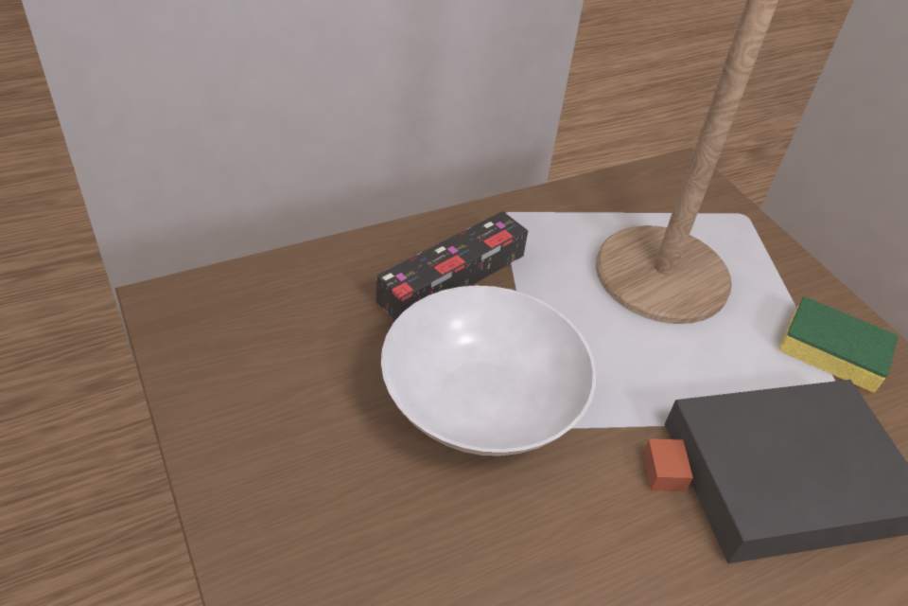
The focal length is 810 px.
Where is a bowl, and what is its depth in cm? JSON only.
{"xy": [488, 369], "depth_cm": 76.0}
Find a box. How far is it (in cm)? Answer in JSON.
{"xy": [452, 263], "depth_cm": 80.8}
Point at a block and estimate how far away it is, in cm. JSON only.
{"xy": [667, 465], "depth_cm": 68.1}
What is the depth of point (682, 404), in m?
0.705
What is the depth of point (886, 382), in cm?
79.7
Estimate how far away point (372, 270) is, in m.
0.849
